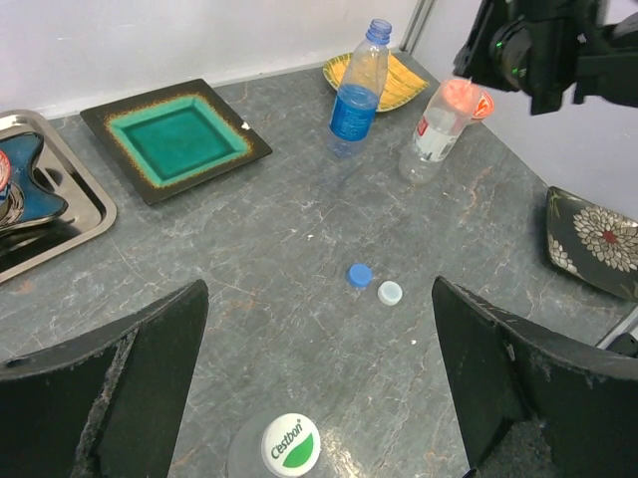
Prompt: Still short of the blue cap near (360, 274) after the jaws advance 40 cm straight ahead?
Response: no

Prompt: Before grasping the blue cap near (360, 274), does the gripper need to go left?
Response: no

